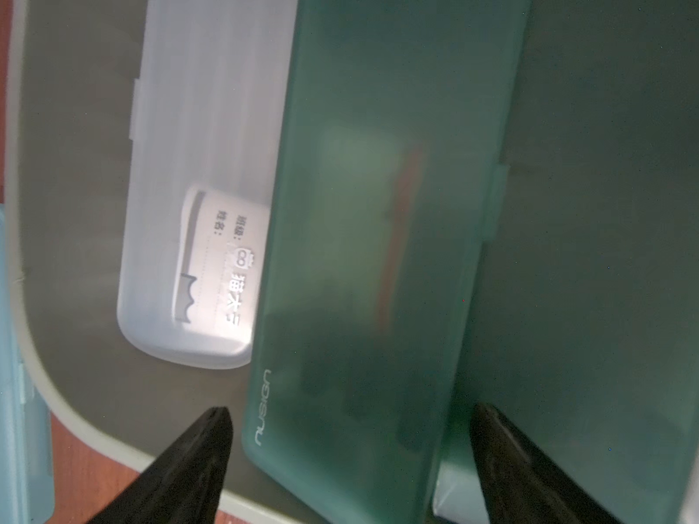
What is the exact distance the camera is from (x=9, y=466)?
202 millimetres

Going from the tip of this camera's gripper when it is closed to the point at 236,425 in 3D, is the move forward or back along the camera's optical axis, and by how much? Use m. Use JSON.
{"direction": "forward", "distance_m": 0.034}

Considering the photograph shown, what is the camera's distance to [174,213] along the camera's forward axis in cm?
14.4

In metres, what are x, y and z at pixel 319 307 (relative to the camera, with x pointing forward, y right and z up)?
(0.103, -0.010, -0.015)

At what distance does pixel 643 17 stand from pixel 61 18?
0.22m

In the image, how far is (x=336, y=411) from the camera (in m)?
0.10

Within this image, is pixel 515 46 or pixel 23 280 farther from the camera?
pixel 23 280

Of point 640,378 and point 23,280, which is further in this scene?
point 23,280

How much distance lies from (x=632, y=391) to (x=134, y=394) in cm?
18.7

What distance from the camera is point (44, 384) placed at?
0.12 meters

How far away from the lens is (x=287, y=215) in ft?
0.35

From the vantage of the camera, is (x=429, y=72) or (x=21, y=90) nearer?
(x=429, y=72)

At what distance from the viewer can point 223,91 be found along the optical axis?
0.451 ft

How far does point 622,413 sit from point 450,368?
53 mm

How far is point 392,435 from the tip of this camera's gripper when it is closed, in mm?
12

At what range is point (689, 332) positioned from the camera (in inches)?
3.30

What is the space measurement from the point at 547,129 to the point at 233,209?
0.412 feet

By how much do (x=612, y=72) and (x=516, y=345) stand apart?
8.1 cm

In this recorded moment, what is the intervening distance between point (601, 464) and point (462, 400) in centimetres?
4.5

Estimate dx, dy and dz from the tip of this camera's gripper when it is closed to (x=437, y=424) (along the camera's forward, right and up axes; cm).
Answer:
(-0.1, 2.6, 0.1)

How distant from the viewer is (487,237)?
9.2 cm

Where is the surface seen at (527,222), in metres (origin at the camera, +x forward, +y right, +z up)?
(0.091, 0.056, 0.012)

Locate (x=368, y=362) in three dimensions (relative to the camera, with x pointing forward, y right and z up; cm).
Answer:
(9.8, 0.6, -3.1)

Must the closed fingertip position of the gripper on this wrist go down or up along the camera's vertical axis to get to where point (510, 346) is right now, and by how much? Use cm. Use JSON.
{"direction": "up", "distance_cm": 2.5}

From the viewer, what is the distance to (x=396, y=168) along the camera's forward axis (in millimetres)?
97
